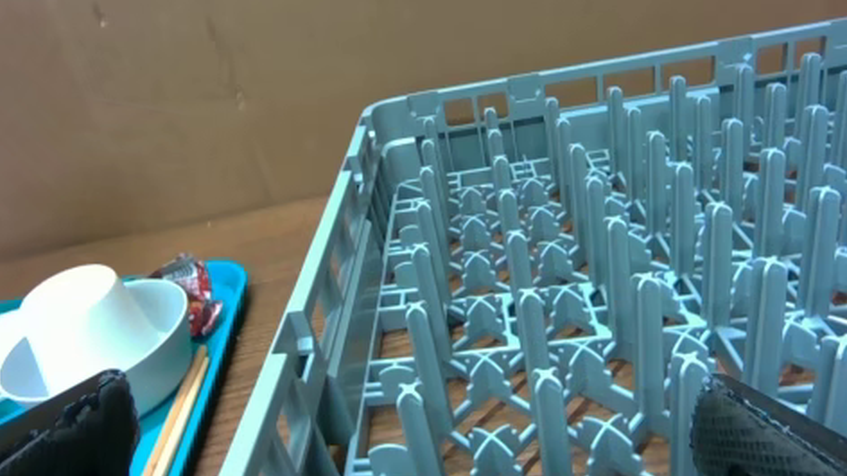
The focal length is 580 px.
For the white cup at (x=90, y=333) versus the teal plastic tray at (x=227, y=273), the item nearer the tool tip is the white cup.
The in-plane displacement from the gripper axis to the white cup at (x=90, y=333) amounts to 19.7 cm to the left and 15.5 cm down.
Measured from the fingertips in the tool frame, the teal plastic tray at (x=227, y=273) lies 16.0 cm to the left, 20.0 cm down and 34.9 cm forward.
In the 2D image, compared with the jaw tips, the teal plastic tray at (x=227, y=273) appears higher.
